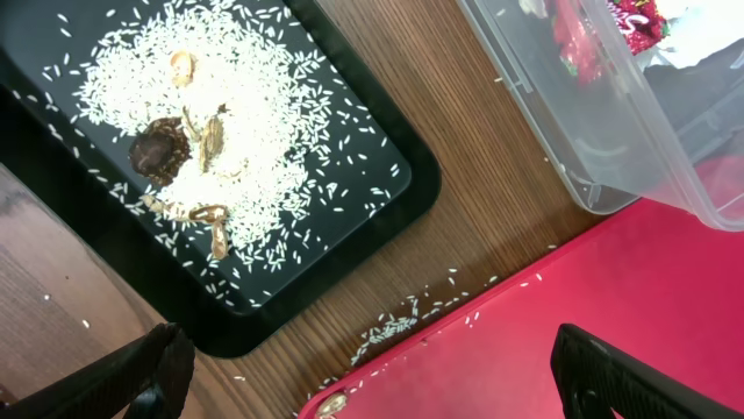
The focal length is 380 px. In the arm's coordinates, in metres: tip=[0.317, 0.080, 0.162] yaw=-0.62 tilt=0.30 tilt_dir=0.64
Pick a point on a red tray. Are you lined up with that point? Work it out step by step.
Red tray: pixel (642, 281)
Where the gripper would land: (348, 217)
Gap right in the picture ≈ 0.233 m
Gap up in the picture ≈ -0.054 m
Picture right, in the arm's axes = (cos(yaw), sin(yaw)) = (cos(-0.62), sin(-0.62)) = (0.814, -0.581)
Picture up, in the arm's axes = (-sin(yaw), cos(yaw)) = (0.581, 0.814)
Move = gap right × picture right + gap up × picture up = 0.233 × (0.814, -0.581) + (-0.054) × (0.581, 0.814) = (0.158, -0.179) m
New position = tip + move = (0.317, 0.080) + (0.158, -0.179) = (0.475, -0.099) m
Length of the move = √(0.158² + (-0.179)²) = 0.239 m
Lined up (within 0.02 m)? 0.239 ≥ 0.02, so no
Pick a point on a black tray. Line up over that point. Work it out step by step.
Black tray: pixel (228, 329)
Where the gripper would land: (348, 217)
Gap right in the picture ≈ -0.083 m
Gap up in the picture ≈ -0.075 m
Picture right, in the arm's axes = (cos(yaw), sin(yaw)) = (cos(-0.62), sin(-0.62)) = (0.814, -0.581)
Picture up, in the arm's axes = (-sin(yaw), cos(yaw)) = (0.581, 0.814)
Move = gap right × picture right + gap up × picture up = -0.083 × (0.814, -0.581) + (-0.075) × (0.581, 0.814) = (-0.111, -0.013) m
New position = tip + move = (0.317, 0.080) + (-0.111, -0.013) = (0.206, 0.067) m
Length of the move = √((-0.111)² + (-0.013)²) = 0.112 m
Lined up to begin with (within 0.02 m)? 0.112 ≥ 0.02, so no
